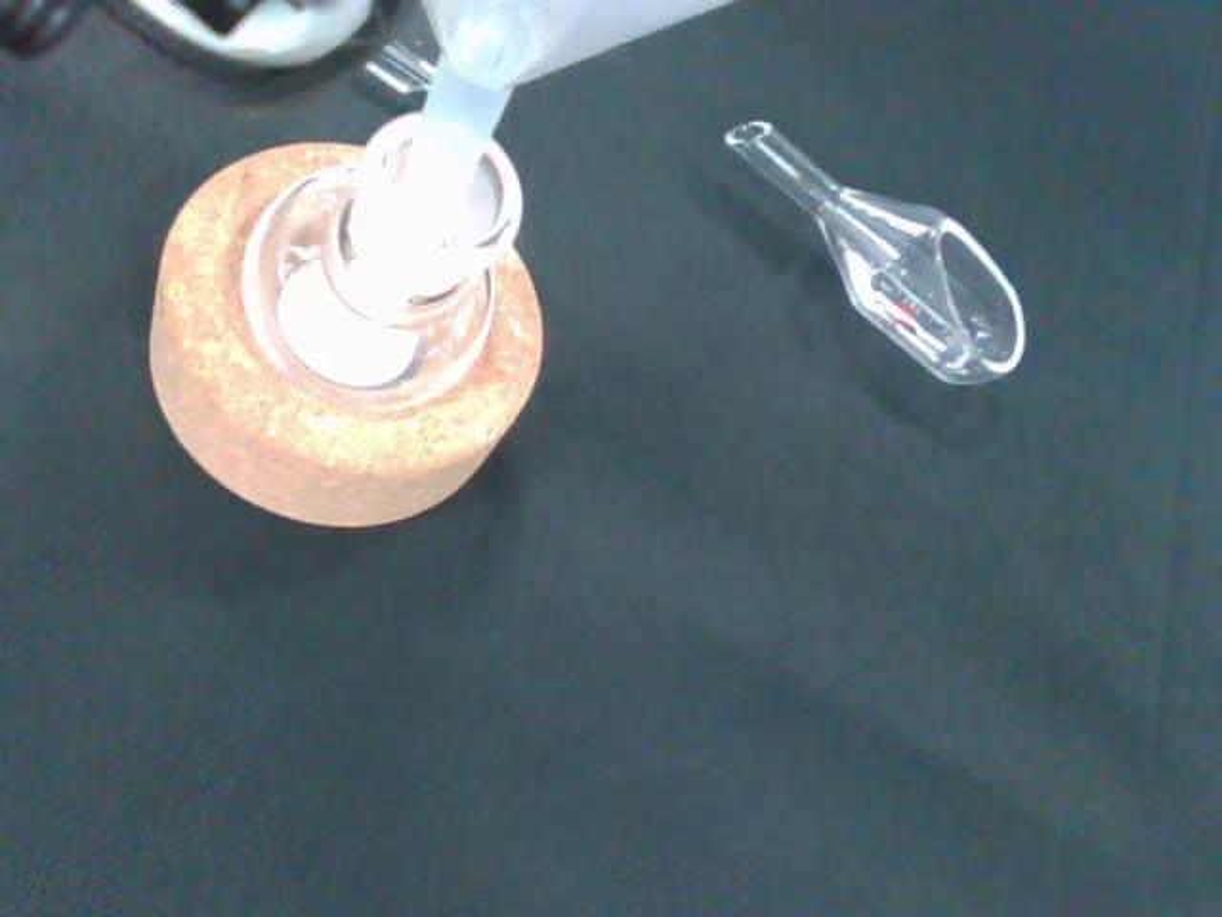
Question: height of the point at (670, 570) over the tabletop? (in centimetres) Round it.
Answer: 0 cm

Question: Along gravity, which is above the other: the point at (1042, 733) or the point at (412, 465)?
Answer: the point at (412, 465)

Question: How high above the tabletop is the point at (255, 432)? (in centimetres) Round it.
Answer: 3 cm

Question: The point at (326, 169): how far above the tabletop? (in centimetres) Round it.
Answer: 4 cm

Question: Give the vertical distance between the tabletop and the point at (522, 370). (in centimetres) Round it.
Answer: 3 cm

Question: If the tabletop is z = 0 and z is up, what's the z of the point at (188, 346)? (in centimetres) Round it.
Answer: 3 cm

